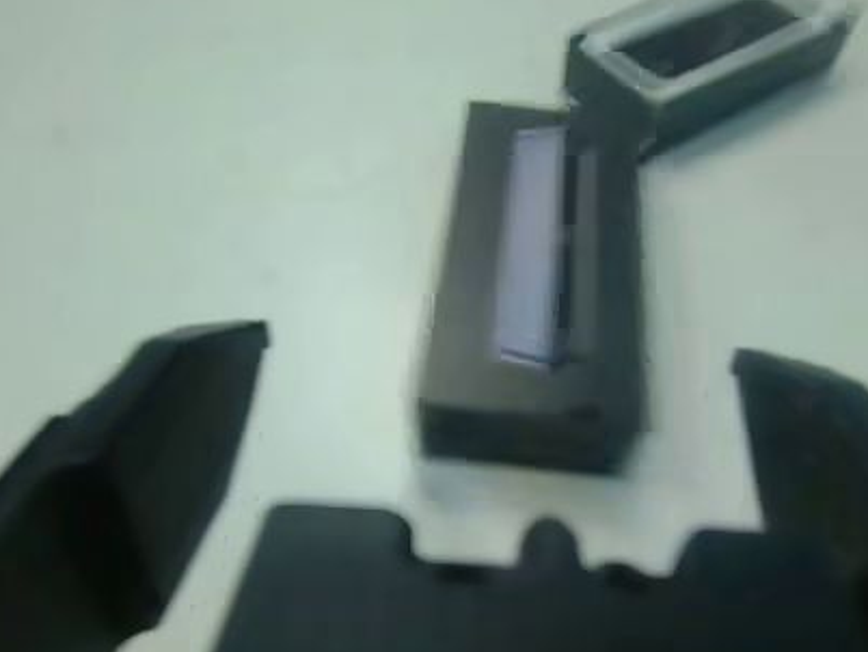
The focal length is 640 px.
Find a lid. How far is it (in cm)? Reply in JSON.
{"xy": [538, 292], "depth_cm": 15.7}
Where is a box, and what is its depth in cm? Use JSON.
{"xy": [713, 46], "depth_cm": 22.2}
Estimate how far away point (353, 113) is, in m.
0.222
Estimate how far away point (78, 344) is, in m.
0.166
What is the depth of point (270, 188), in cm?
20.1
